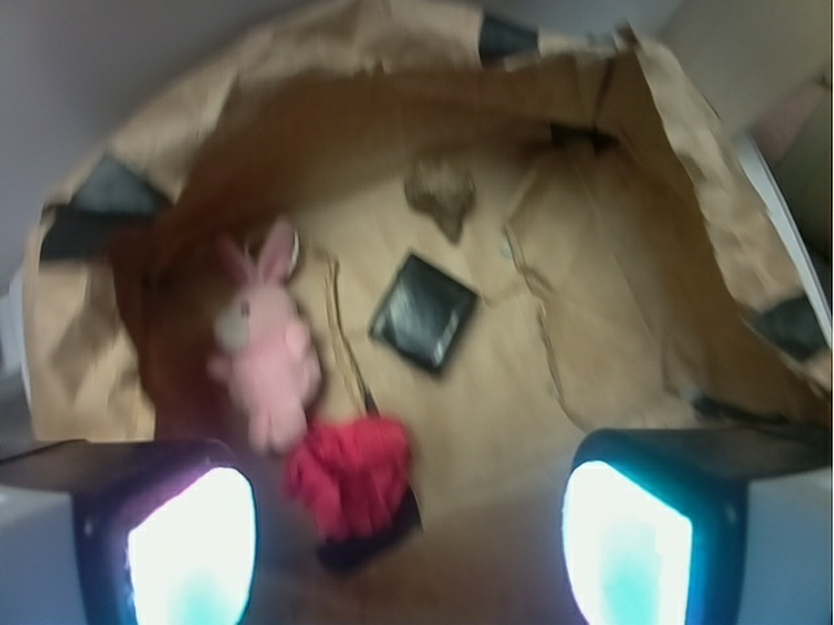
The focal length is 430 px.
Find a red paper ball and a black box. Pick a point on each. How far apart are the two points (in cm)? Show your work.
Red paper ball: pixel (353, 472), depth ≈ 18.8 cm
Black box: pixel (422, 313), depth ≈ 21.0 cm
Difference in the image plane ≈ 7.7 cm
Depth difference = 21.0 − 18.8 = 2.2 cm
Total distance = √(difference in the image plane² + depth difference²) = √(7.7² + 2.2²) = 8.0 cm
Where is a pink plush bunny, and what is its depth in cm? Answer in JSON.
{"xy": [266, 353], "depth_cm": 19.4}
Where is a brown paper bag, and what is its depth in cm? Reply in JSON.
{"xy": [652, 249], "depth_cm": 22.2}
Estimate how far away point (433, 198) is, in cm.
21.4
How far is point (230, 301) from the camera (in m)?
0.22
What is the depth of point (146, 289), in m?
0.22
